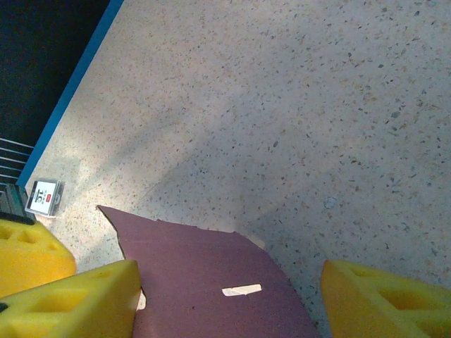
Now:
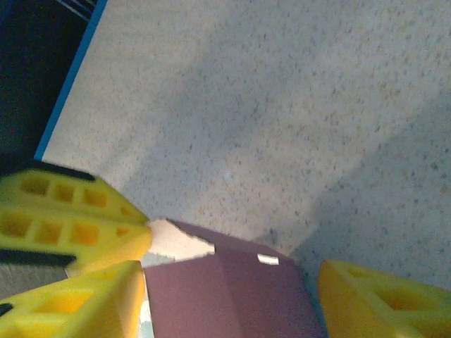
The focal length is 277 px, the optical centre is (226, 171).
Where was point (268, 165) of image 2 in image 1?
[409, 206]
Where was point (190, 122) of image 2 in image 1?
[278, 109]
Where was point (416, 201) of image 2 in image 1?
out of view
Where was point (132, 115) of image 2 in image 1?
[189, 79]
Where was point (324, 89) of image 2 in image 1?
out of view
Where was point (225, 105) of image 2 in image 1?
[340, 96]
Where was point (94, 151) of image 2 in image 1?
[131, 115]
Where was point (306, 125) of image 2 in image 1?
out of view
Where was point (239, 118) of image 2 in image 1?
[363, 121]
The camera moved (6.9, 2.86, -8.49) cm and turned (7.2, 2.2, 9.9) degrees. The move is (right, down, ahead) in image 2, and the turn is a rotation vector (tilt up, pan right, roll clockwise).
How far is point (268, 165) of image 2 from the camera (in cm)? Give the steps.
In image 1: (409, 206)
Lens distortion: small
Corrected for the turn = (409, 206) rotated by (-7.2, -2.2, -9.9) degrees = (403, 209)
Parallax in x = 403 - 268 = 135 px
Pixels from centre = 403 - 226 = 177 px
Depth = (focal length * move right - pixels from centre * move ahead) / parallax = (277 * 6.9 - 177 * (-8.49)) / 135 = (1911.3 - (-1502.73)) / 135 = 3414.03 / 135 = 25.3 cm
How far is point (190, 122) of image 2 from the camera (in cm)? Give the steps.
In image 1: (278, 109)
Lens distortion: small
Corrected for the turn = (278, 109) rotated by (-7.2, -2.2, -9.9) degrees = (258, 138)
Parallax in x = 258 - 190 = 68 px
Pixels from centre = 258 - 226 = 32 px
Depth = (focal length * move right - pixels from centre * move ahead) / parallax = (277 * 6.9 - 32 * (-8.49)) / 68 = (1911.3 - (-271.68)) / 68 = 2182.98 / 68 = 32.1 cm
